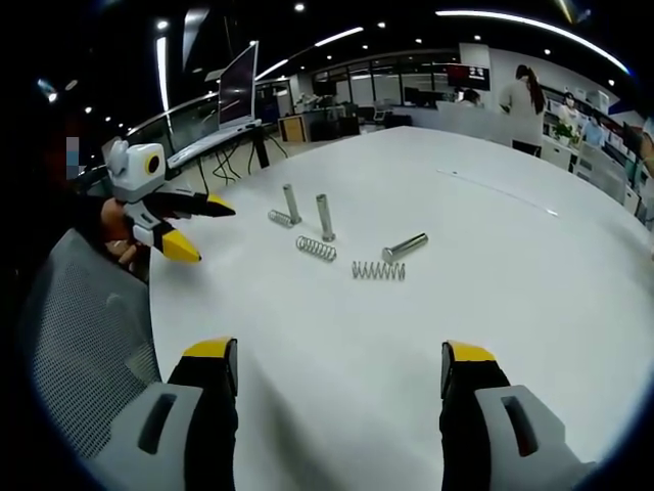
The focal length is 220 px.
the spot at pixel <305, 90> depth estimate - 505.6 cm.
depth of the spot at pixel <355, 101> - 509.9 cm.
the spot at pixel <477, 355> camera range - 7.6 cm.
depth reading for the spot at pixel <429, 208> - 29.8 cm.
the spot at pixel <401, 270> depth value - 20.9 cm.
viewer distance to the spot at pixel <184, 333> - 17.8 cm.
the spot at pixel <295, 358> camera depth - 15.4 cm.
